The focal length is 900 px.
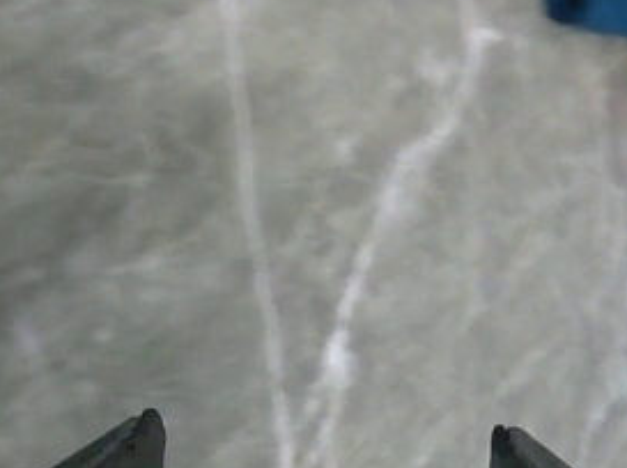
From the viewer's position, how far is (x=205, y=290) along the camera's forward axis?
9.79 inches

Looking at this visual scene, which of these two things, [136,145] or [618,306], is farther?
[618,306]

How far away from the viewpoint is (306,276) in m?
0.277

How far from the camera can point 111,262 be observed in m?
0.227

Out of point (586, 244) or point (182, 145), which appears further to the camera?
point (586, 244)

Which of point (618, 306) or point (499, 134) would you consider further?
point (618, 306)

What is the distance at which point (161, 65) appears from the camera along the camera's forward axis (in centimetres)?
24.0

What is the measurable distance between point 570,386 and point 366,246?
157 mm

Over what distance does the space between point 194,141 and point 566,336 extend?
219mm

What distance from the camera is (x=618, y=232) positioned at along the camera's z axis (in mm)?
433

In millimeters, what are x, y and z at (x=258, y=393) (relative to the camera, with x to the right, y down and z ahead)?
(-16, 47, 262)

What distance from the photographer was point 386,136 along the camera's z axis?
0.306 m

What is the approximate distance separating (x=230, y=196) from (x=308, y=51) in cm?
5.4

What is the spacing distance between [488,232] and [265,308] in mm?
121

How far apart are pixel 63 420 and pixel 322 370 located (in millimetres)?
91

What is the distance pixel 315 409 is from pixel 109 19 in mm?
128

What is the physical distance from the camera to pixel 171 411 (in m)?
0.239

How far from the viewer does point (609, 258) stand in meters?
0.425

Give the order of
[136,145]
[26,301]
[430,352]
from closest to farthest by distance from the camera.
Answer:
[26,301] → [136,145] → [430,352]

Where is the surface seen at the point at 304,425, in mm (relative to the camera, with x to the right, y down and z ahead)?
(-3, 60, 275)

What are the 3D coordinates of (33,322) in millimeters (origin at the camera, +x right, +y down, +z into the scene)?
(-65, 21, 212)

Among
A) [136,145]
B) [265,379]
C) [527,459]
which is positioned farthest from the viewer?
[265,379]

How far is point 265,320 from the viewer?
0.866 feet
